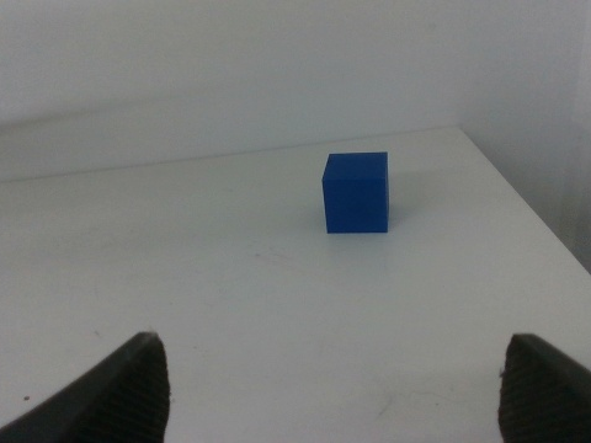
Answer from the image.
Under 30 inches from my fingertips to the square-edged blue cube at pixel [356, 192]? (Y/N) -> Y
